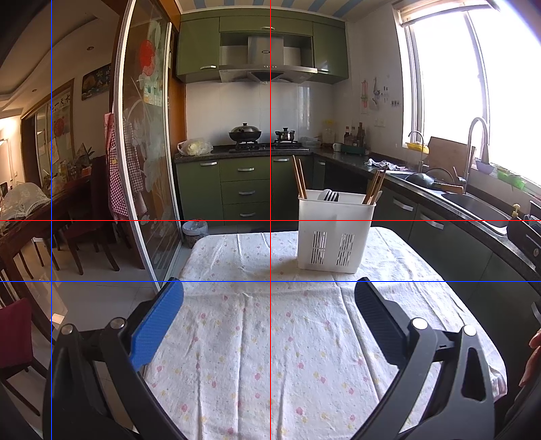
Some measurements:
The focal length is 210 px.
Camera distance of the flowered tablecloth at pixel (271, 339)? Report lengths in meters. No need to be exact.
About 0.3 m.
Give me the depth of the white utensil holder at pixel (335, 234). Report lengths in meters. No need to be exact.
About 0.4 m.
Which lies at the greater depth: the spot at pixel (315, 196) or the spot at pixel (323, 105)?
The spot at pixel (323, 105).
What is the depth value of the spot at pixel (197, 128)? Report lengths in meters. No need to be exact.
About 2.1 m.
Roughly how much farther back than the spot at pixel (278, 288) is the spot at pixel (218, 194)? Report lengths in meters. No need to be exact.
About 1.5 m.
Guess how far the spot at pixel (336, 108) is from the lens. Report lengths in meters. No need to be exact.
About 2.1 m.
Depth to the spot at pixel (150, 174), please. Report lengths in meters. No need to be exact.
About 1.2 m.
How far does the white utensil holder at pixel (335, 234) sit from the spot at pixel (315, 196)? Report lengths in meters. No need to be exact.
About 0.1 m.
